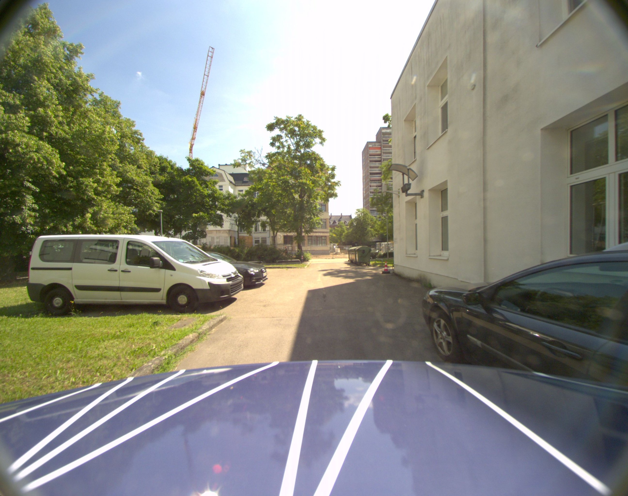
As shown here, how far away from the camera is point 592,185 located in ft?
10.7

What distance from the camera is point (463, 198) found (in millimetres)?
5405

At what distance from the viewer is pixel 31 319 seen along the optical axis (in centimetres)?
502

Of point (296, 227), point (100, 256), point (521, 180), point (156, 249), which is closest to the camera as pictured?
point (521, 180)

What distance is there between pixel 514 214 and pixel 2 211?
1611 centimetres

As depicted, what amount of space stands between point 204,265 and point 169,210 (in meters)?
18.2

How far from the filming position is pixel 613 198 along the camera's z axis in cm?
301

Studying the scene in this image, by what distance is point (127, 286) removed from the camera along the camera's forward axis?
5.05 m

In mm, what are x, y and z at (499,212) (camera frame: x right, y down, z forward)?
(3729, -766, 4470)

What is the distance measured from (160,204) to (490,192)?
72.5ft

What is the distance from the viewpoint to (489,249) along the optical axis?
186 inches

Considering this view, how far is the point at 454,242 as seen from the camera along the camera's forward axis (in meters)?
6.00

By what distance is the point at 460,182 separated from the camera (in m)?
5.52

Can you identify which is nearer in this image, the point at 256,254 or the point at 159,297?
the point at 159,297

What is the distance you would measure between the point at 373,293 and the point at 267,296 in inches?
137

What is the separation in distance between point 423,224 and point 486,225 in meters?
3.09

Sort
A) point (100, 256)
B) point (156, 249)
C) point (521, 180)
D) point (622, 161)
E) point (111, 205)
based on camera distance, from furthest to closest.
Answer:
1. point (111, 205)
2. point (100, 256)
3. point (156, 249)
4. point (521, 180)
5. point (622, 161)

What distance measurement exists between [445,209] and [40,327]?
10639mm

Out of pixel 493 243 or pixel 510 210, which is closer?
pixel 510 210

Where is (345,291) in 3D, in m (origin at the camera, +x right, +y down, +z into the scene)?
(1.04, 1.43, 7.63)

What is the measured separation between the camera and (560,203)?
3.56 metres

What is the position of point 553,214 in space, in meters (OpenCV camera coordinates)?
(3.84, -0.58, 3.56)

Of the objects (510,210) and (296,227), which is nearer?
(510,210)
